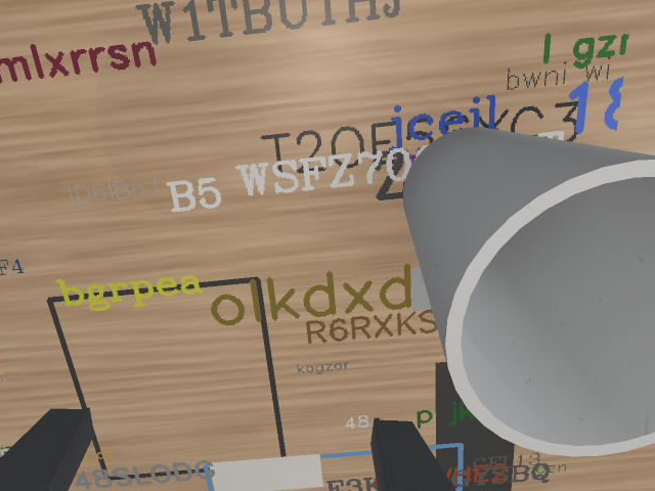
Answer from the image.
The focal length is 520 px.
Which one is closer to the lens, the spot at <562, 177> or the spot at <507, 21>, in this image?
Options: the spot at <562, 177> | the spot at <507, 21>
the spot at <562, 177>
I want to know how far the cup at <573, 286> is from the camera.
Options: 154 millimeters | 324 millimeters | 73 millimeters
154 millimeters
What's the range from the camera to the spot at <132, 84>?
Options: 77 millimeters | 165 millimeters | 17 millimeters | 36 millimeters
165 millimeters
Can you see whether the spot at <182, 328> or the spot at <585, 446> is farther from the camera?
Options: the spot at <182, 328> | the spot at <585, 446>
the spot at <182, 328>
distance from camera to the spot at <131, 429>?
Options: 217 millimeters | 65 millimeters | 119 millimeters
217 millimeters
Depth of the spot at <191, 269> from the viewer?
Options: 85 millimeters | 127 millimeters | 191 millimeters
191 millimeters
